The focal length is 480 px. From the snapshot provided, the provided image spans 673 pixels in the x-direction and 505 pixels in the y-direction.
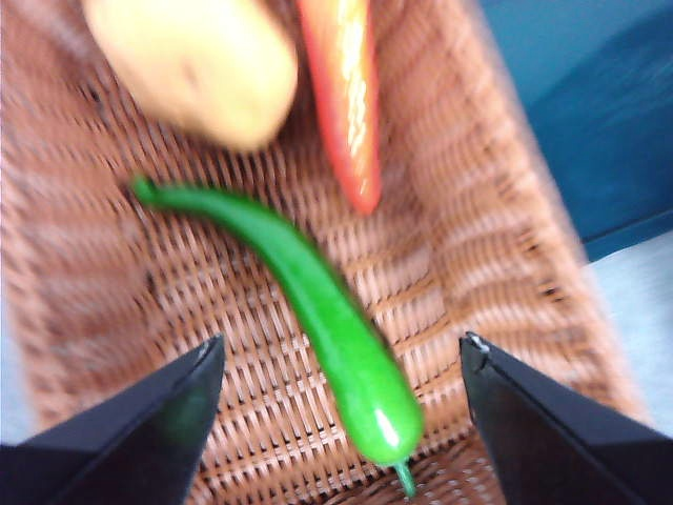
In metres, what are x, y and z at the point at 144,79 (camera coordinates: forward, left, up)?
(0.190, 0.079, 0.069)

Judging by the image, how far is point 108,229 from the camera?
20.8 cm

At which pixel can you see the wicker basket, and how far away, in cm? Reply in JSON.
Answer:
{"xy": [494, 254], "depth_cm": 20.2}

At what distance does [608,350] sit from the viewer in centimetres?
17.4

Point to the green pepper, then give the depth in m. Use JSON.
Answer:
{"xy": [317, 296], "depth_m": 0.202}

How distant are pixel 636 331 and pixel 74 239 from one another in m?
0.271

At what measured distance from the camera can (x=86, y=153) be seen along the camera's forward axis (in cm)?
21.3

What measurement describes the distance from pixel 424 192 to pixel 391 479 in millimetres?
135

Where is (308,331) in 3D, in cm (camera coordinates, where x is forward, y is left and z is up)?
(20.4, 1.5, -3.4)

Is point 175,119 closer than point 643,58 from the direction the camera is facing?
Yes

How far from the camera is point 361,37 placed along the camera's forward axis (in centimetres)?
20.7

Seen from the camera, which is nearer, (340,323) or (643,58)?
(340,323)

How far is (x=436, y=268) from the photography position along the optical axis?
232 mm

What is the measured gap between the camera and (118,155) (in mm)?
229

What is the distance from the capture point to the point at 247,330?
225mm

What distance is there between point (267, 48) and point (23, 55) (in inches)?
4.00

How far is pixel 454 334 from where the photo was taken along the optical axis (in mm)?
233

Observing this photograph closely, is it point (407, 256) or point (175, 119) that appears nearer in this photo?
point (175, 119)

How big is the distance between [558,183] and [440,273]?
0.088m
